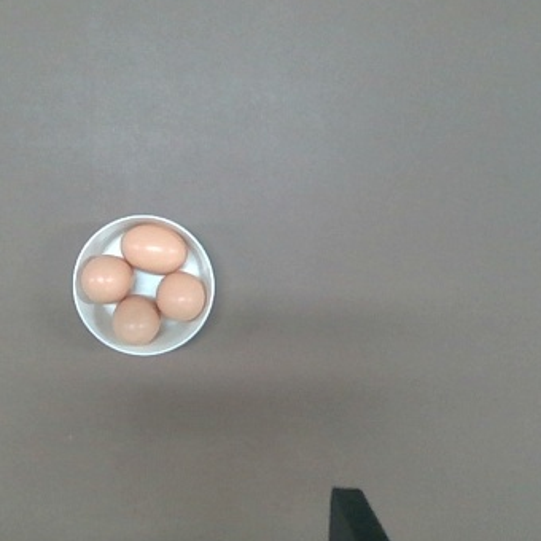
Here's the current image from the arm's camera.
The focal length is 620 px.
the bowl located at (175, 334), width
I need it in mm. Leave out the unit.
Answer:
120
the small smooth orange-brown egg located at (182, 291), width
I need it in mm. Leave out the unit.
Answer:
41
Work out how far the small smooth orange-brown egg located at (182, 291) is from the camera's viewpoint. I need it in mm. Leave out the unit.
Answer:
517
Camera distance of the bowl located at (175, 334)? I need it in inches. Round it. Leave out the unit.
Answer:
21
